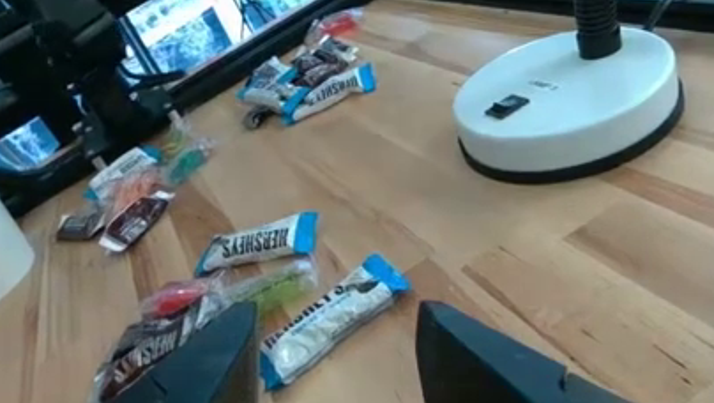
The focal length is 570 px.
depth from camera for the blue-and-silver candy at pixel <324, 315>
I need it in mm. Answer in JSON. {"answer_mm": 296}
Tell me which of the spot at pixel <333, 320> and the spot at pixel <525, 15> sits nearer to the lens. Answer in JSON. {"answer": "spot at pixel <333, 320>"}
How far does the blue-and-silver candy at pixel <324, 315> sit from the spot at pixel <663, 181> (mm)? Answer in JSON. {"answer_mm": 184}
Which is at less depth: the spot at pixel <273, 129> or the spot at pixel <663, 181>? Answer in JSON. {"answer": "spot at pixel <663, 181>"}
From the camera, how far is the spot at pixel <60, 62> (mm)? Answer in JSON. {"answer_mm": 613}
